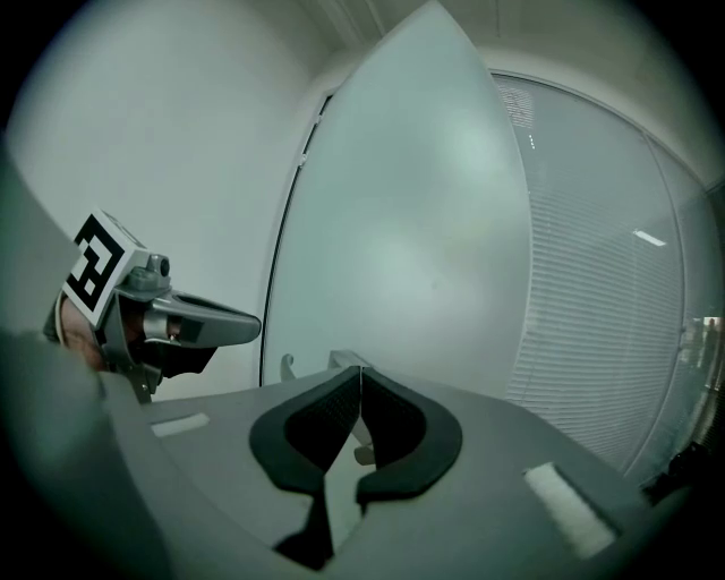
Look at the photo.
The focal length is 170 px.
depth of the spot at pixel <387, 252>
No need to be exact. Don't use digits. Twenty-two inches
what is distance of the spot at pixel <374, 222> to the camera
No need to be exact. Don't use digits. Twenty-three inches
what depth is the spot at pixel <297, 329> at
No need to be exact. Don't use digits. Twenty-six inches
What's the camera's distance to the spot at pixel <265, 224>? No need to be exact. Don't use digits. Twenty-nine inches
I'd like the distance from the camera to the spot at pixel <290, 219>. No need to be exact. Don't use digits. Twenty-nine inches
How far does the camera sit from the spot at pixel <288, 300>? No need to be exact. Don't use digits. Twenty-eight inches
